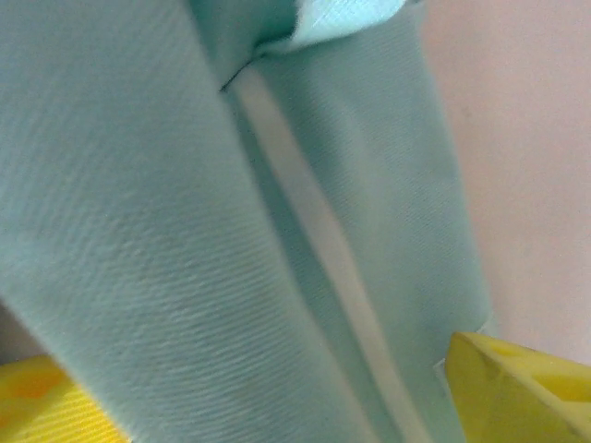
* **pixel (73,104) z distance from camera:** 5.2 cm
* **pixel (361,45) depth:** 10.1 cm
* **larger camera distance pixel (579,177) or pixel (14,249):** pixel (579,177)
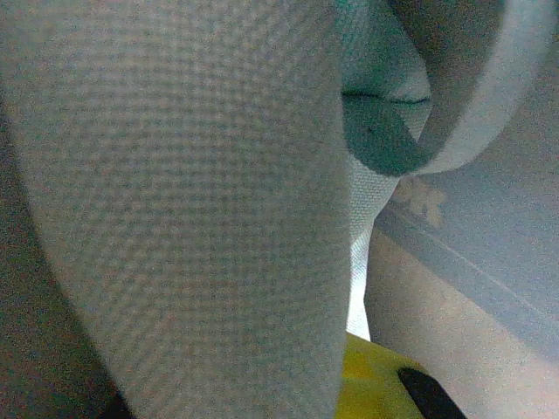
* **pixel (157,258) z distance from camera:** 4.9 cm
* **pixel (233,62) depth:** 5.1 cm
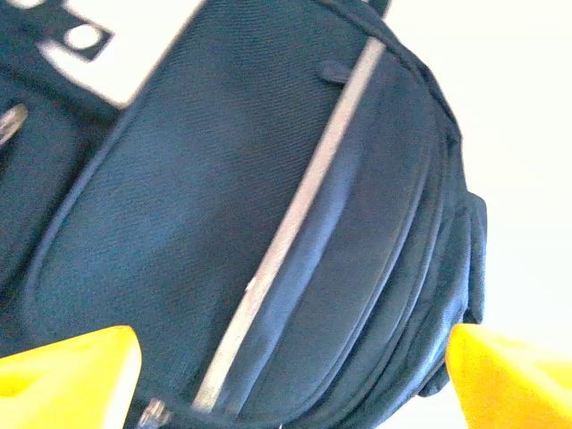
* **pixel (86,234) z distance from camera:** 16.8 cm
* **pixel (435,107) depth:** 21.2 cm
